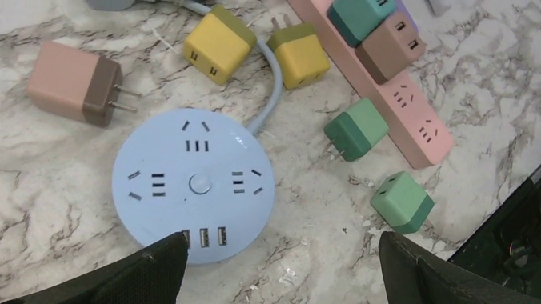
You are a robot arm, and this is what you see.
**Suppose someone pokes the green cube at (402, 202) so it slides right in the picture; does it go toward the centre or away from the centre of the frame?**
away from the centre

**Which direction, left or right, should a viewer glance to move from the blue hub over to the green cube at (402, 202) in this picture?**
right

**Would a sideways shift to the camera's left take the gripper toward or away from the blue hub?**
toward

